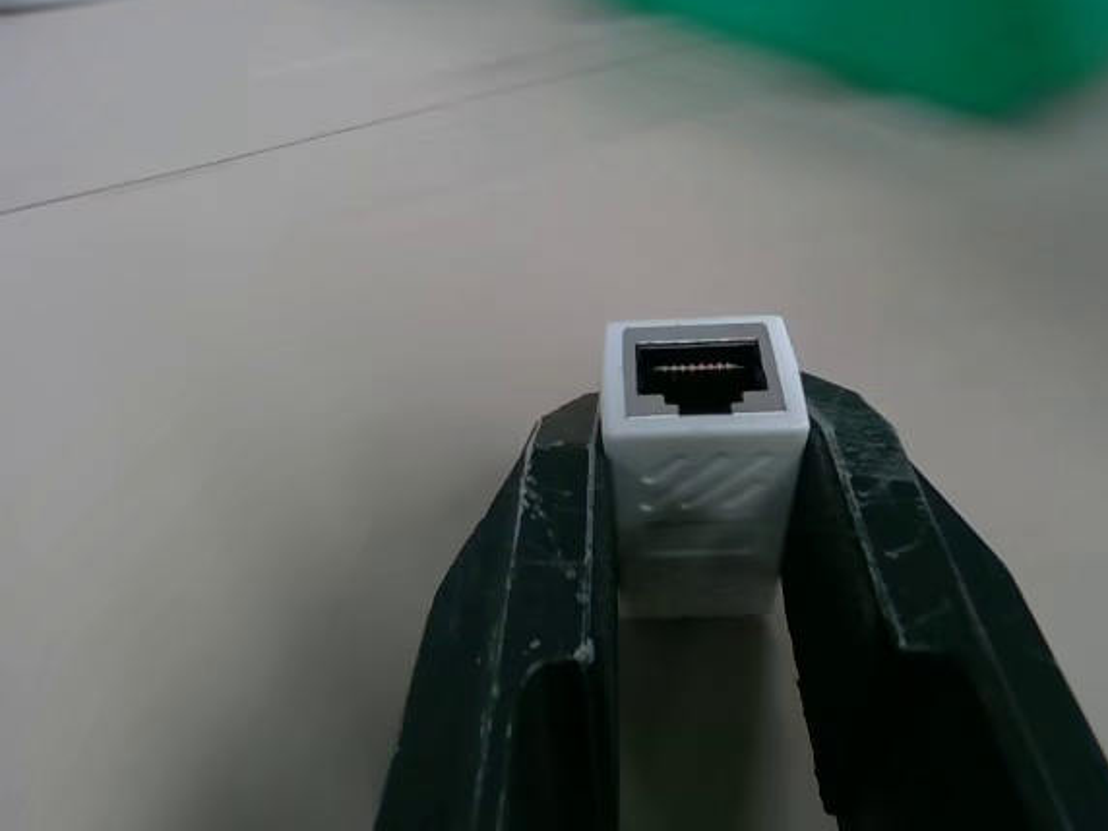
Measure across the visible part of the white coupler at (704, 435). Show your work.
Physical size ~ 3.4 cm
Opposite edges: (699, 320), (713, 614)
Apparent size = sqrt((713 - 699)**2 + (614 - 320)**2) = 294 px
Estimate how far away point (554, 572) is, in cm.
6.2
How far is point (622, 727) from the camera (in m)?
0.08
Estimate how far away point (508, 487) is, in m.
0.07
